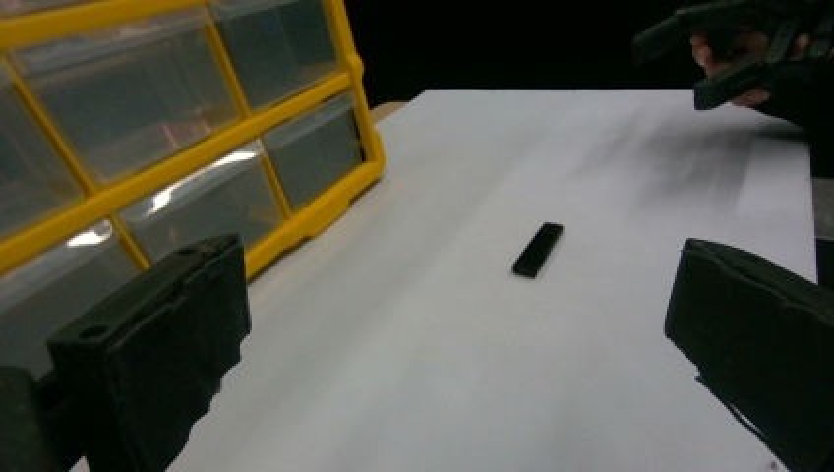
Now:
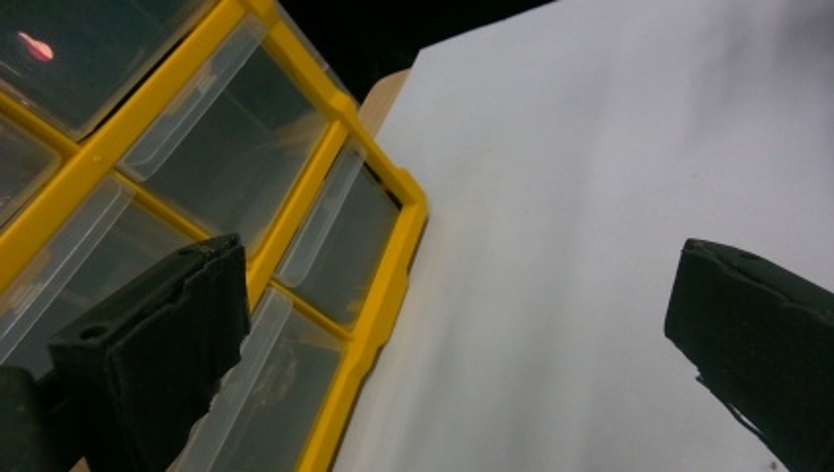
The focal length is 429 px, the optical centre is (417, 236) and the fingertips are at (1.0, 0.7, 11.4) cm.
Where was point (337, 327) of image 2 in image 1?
[284, 202]
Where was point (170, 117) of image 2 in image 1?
out of view
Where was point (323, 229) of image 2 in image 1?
[306, 128]
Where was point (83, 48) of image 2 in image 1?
out of view
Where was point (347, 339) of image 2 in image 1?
[286, 217]
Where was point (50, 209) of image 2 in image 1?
out of view
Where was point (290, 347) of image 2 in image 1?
[237, 196]
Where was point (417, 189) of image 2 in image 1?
[381, 152]
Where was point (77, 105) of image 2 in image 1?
out of view
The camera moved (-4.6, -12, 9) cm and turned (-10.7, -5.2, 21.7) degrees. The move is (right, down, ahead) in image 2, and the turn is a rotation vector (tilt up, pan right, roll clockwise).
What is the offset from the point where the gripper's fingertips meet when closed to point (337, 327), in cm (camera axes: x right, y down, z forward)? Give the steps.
Match in image 1: (284, 202)
Lens distortion: small
Without the rotation = (284, 202) rotated by (10.7, 5.2, -21.7) degrees = (304, 168)
Disparity in y = 168 - 327 = -159 px
Pixels from centre = 168 - 236 = -68 px
Depth = (focal length * move down - pixels from centre * move ahead) / disparity = (429 * (-12) - (-68) * 9) / (-159) = (-5148 - (-612)) / (-159) = -4536 / (-159) = 28.5 cm
Right of the camera = (x - centre x) * depth / focal length = (337 - 417) * 28.5 / 429 = -5.3 cm
Down from the camera = (y - centre y) * depth / focal length = (327 - 236) * 28.5 / 429 = 6.0 cm
From the fingertips = (right, down, depth) - fingertips = (-5.3, 6.0, 28.5) - (1.0, 0.7, 11.4) = (-6.3, 5.3, 17.1) cm
Between the fingers? no
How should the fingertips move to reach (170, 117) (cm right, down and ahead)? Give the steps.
Match in image 1: out of view, so can't triangulate
Depth ~ 20.2 cm
Right of the camera ~ -11.8 cm
Down from the camera ~ -5.7 cm
From the fingertips = (right, down, depth) - fingertips = (-11.8, -5.7, 20.2) - (1.0, 0.7, 11.4) = (-12.8, -6.4, 8.8) cm
Between the fingers? no
